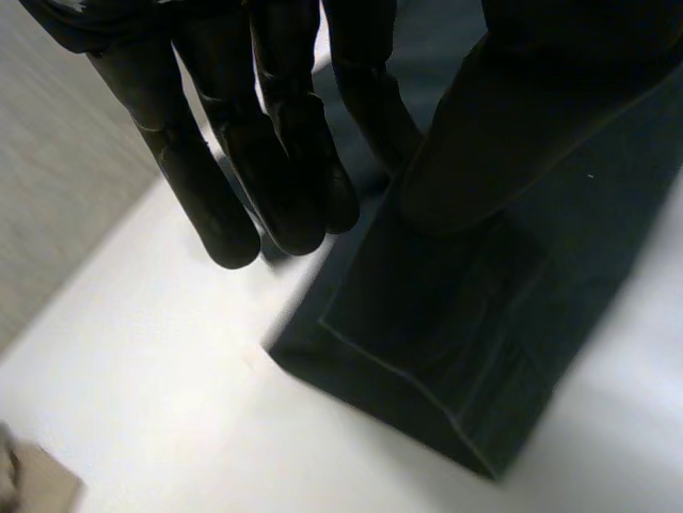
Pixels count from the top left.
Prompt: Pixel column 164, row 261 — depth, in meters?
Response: about 0.481 m

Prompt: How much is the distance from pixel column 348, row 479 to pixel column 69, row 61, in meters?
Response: about 0.695 m

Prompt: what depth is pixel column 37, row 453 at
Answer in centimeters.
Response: about 36.9 cm

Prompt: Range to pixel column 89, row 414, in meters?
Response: about 0.370 m

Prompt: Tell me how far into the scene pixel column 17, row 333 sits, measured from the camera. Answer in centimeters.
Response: about 63.4 cm

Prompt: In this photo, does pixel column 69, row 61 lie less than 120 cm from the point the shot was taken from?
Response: yep

